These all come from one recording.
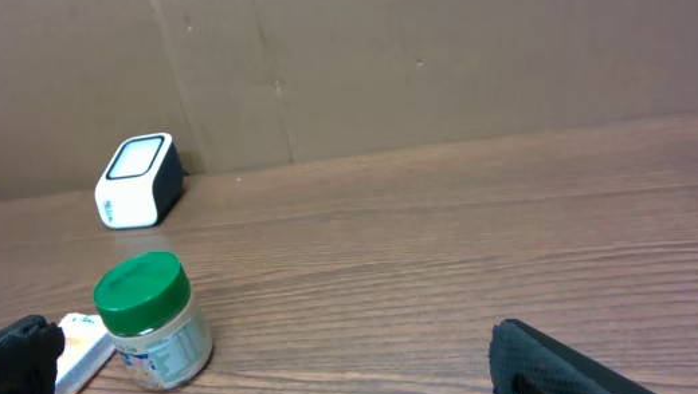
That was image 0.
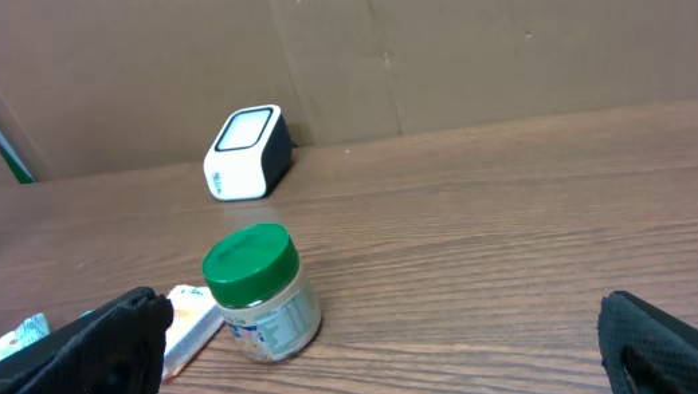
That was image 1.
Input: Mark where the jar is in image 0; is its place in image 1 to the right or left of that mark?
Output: right
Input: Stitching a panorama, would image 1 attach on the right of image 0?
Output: no
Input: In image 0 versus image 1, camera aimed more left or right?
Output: right
